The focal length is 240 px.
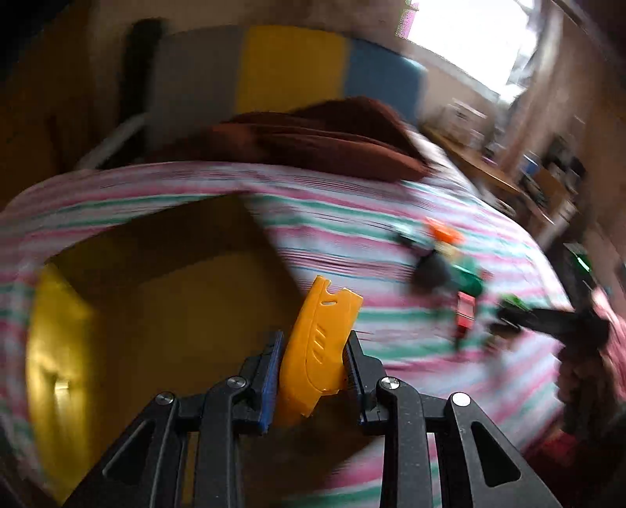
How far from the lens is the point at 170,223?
23.9 cm

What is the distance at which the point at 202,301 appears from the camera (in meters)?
0.226

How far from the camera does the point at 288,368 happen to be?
96 millimetres

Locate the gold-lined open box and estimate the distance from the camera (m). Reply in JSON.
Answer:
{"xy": [156, 312], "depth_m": 0.206}

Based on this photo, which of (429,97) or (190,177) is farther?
(429,97)

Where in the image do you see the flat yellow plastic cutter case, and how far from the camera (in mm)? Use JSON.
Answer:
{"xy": [319, 344], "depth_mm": 104}

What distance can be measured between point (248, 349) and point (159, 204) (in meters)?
0.259

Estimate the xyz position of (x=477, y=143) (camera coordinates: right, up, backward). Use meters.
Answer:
(1.113, 0.871, -1.143)

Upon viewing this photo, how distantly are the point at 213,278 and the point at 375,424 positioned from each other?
0.738 feet

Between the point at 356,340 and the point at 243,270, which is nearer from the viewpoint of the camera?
the point at 356,340

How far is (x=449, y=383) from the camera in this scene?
22.0cm

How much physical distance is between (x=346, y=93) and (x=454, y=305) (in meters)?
0.856

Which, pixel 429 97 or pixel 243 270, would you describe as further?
pixel 429 97

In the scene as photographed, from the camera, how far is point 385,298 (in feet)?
0.911

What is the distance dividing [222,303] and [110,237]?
158 millimetres

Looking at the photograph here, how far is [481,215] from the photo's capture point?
1.668 feet

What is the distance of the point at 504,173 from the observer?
102.0cm

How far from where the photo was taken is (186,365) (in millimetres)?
185

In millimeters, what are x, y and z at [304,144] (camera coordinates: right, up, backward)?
(-11, 237, -398)
